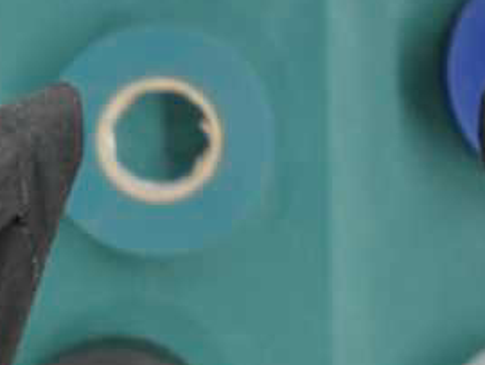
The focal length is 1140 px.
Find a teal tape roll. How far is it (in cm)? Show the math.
Position in the image: (148, 218)
Endpoints: (166, 27), (172, 253)
Apparent span = sqrt((172 - 166)**2 + (253 - 27)**2) = 226 px
Actual span ~ 7.1 cm
Depth = focal length * actual span / apparent span = 1140 * 7.1 / 226 = 35.8 cm
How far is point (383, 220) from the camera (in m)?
0.376
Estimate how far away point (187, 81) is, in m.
0.358
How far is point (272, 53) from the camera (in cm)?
37.4
